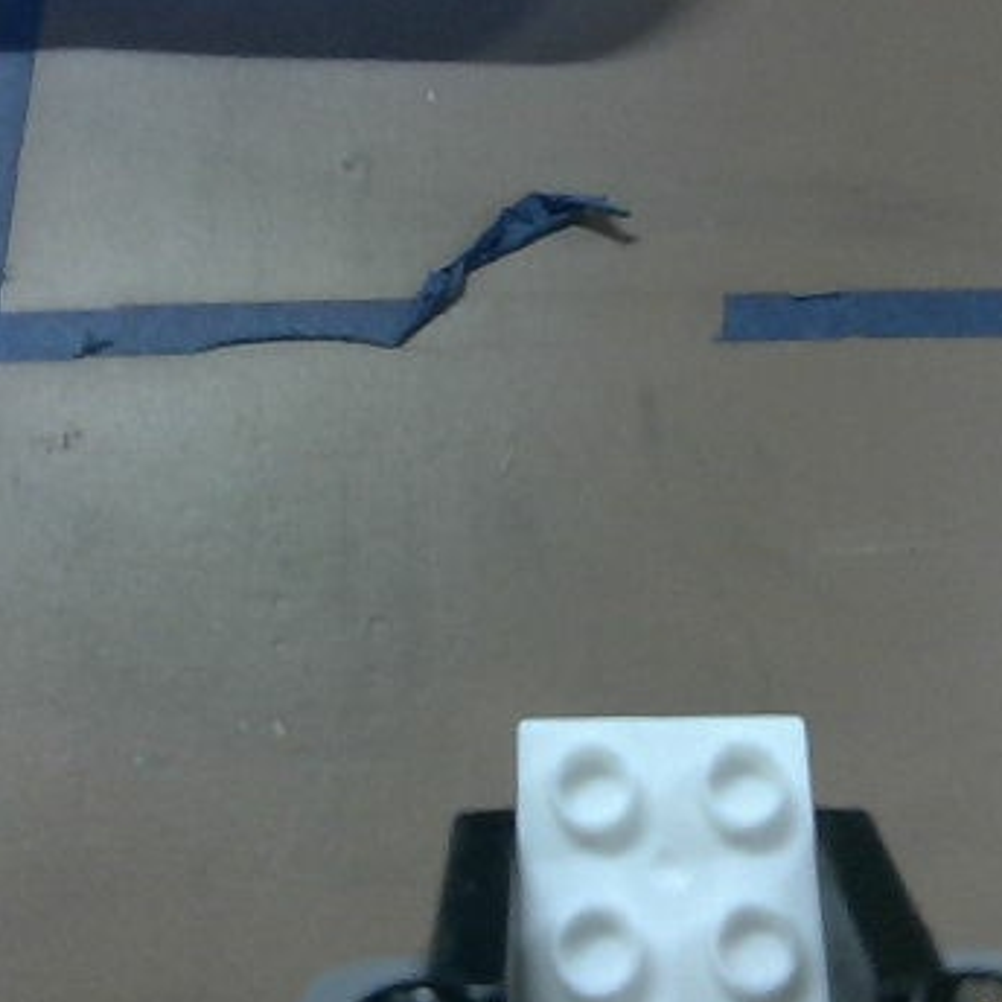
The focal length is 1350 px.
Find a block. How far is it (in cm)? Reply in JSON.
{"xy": [668, 904], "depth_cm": 14.0}
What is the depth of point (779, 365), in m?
0.24
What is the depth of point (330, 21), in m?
0.27
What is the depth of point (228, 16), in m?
0.27
